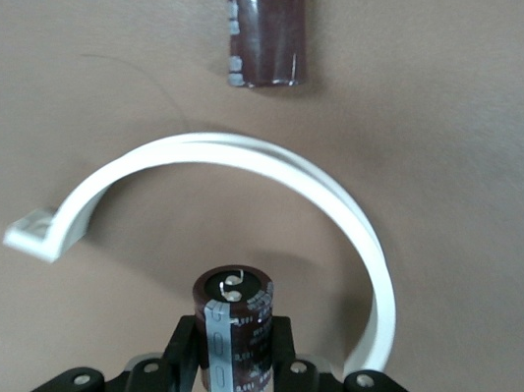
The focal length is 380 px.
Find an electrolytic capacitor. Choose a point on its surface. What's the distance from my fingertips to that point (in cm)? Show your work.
Where the fingertips would meet: pixel (233, 351), depth ≈ 16.4 cm
Electrolytic capacitor: pixel (235, 326), depth ≈ 13.0 cm
Forward = object depth − fingertip depth = 13.0 − 16.4 = -3.4 cm
Right of the fingertips ≈ 0.3 cm
Down from the fingertips ≈ -2.2 cm
Total distance = √(forward² + right² + down²) = √((-3.4)² + 0.3² + (-2.2)²) = 4.1 cm
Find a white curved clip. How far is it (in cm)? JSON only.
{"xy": [235, 154], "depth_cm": 14.2}
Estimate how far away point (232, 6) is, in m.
0.121
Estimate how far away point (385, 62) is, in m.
0.144
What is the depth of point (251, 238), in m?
0.180
